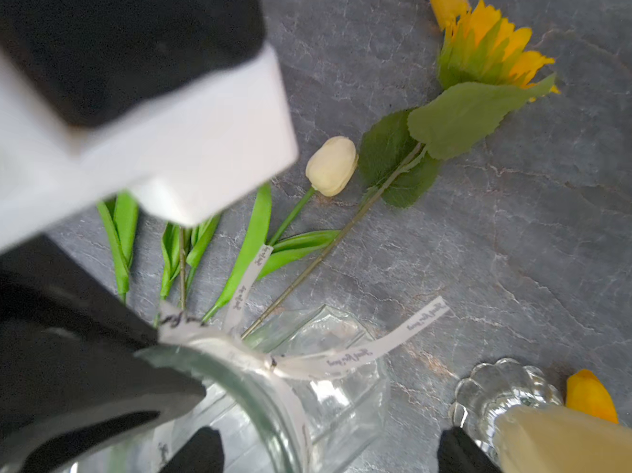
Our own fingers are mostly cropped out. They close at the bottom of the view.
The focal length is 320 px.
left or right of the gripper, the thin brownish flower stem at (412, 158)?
Right.
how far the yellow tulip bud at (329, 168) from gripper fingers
About 19.8 centimeters.
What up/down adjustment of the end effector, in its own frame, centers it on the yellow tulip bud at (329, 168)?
3.8 centimeters up.
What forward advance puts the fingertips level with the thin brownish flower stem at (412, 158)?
About 20.7 centimeters.
